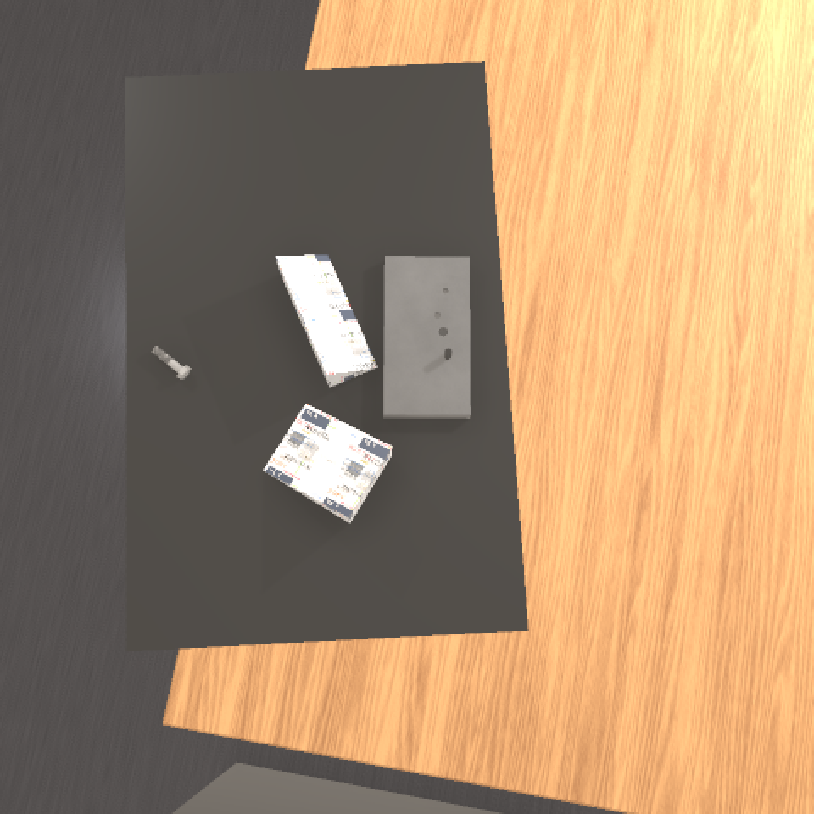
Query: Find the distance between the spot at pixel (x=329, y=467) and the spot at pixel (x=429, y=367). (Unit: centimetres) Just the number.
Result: 13.7
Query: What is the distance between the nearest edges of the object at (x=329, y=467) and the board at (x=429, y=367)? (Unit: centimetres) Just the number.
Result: 2.7
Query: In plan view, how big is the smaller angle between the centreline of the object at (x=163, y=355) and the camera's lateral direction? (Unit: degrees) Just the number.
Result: 39
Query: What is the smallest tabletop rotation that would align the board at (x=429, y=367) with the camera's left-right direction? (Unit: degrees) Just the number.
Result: 90
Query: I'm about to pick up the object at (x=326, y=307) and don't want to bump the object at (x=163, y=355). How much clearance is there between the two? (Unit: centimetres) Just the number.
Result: 11.5
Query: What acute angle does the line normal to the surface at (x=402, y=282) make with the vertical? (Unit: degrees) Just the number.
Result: 0
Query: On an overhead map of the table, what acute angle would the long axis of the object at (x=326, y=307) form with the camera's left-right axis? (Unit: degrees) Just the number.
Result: 66
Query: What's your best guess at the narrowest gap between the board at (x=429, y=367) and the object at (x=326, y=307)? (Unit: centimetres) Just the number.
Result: 0.6
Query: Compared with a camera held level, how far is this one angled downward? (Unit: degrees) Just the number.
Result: 78
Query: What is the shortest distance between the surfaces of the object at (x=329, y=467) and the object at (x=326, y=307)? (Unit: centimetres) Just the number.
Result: 2.5
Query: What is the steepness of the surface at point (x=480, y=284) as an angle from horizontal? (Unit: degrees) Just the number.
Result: 0
